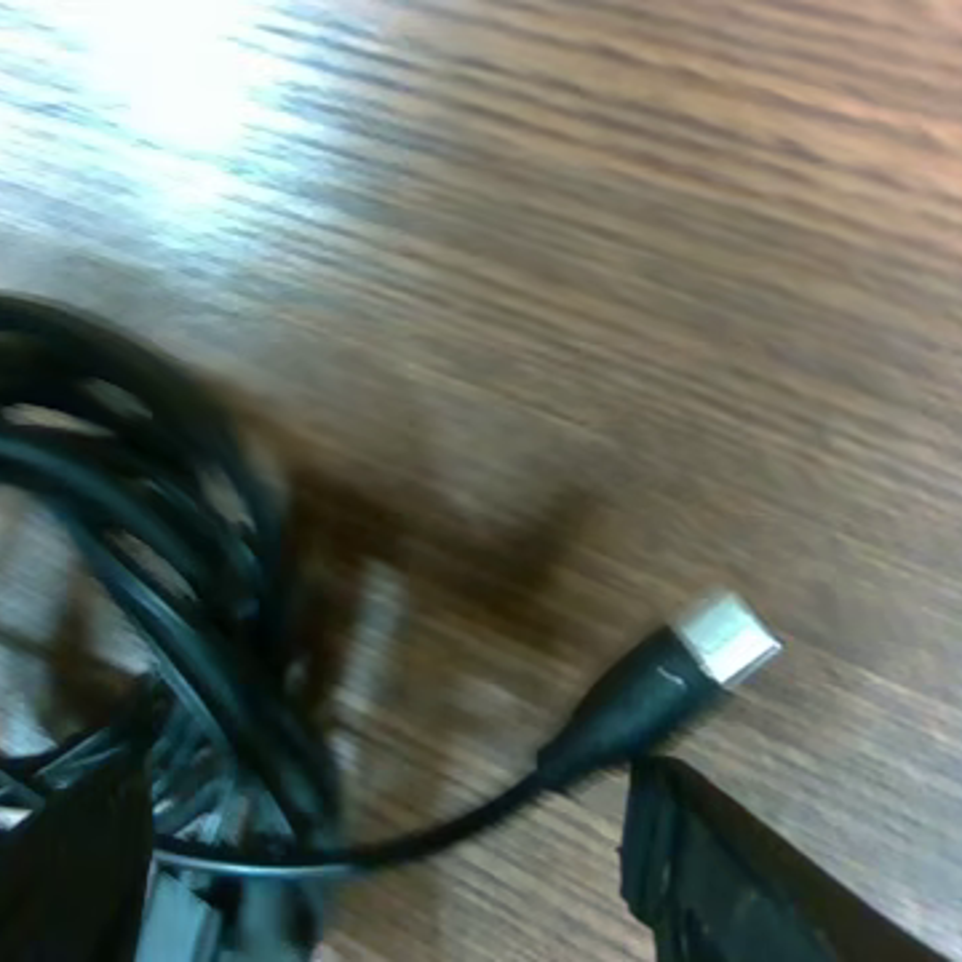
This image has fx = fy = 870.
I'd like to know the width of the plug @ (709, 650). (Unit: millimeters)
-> 11 millimeters
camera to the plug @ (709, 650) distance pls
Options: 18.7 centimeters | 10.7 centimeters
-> 10.7 centimeters
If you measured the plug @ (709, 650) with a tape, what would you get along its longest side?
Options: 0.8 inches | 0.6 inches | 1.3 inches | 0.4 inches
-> 1.3 inches
